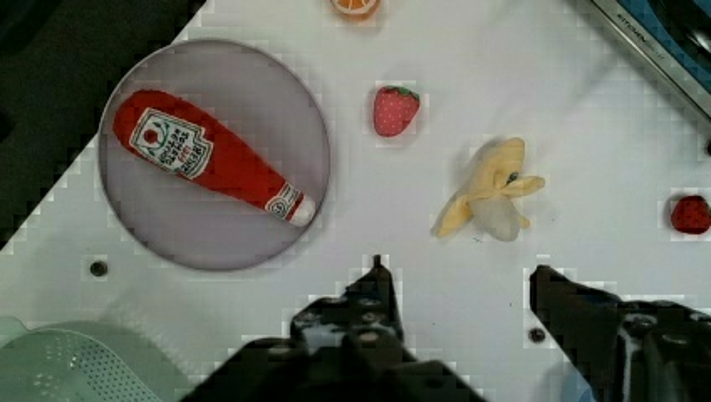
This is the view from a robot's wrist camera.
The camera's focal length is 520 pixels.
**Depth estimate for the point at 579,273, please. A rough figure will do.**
Approximately 0.58 m.

